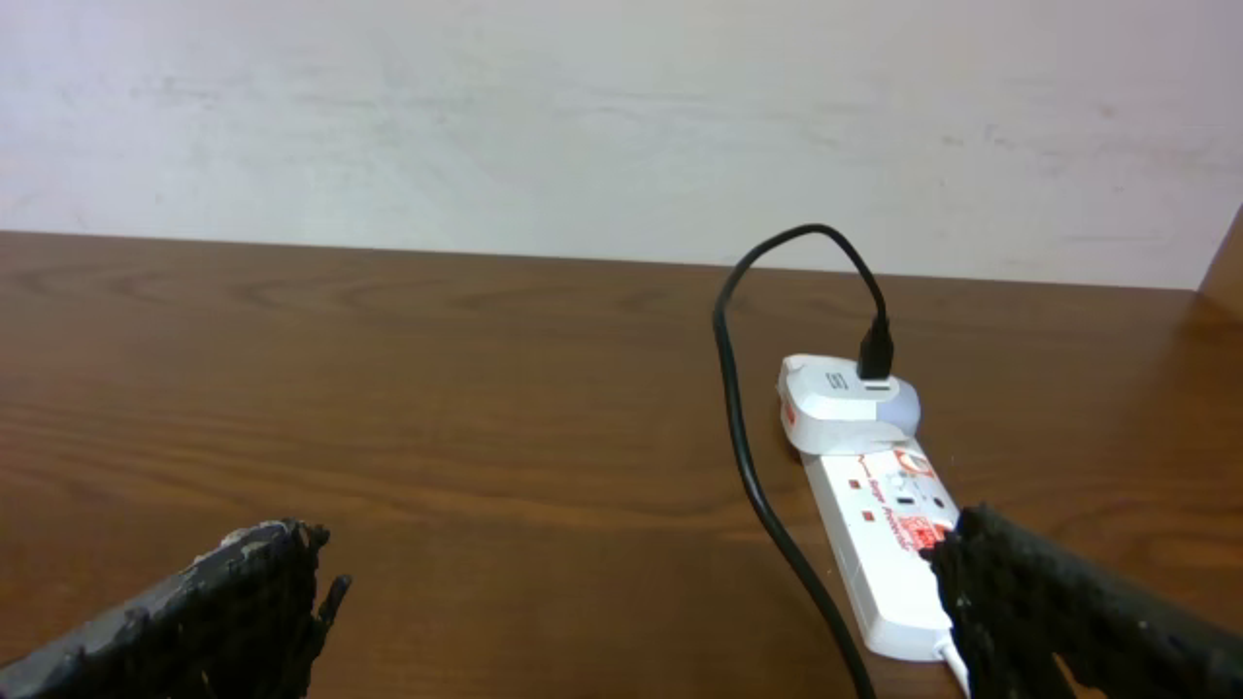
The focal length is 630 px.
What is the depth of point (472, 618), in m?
0.28
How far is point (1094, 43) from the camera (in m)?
0.52
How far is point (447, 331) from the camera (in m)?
0.49
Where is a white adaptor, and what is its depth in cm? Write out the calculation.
Position in the image: (847, 416)
Edges: (831, 357), (937, 661)
Size in the image = sqrt((937 - 831)^2 + (661 - 357)^2) = 322 px
Physical size ≈ 15.6 cm
Distance = focal length * physical size / size in the image = 630 * 15.6 / 322 = 30.5 cm
